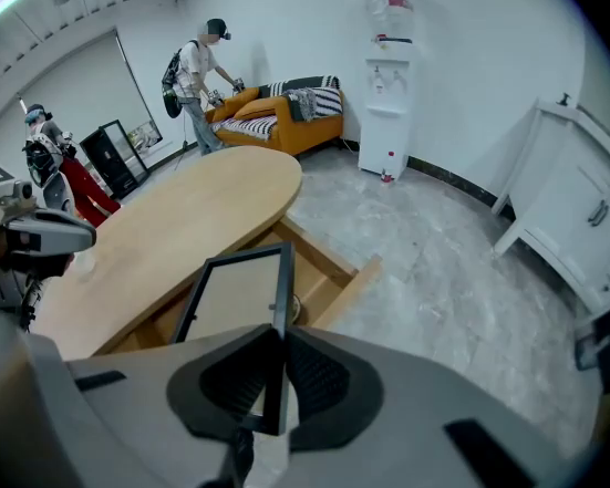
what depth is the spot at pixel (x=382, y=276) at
About 660 mm
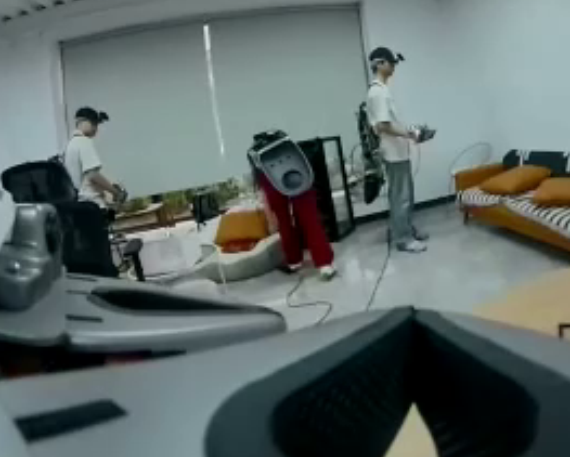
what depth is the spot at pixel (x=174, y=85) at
About 3420 mm
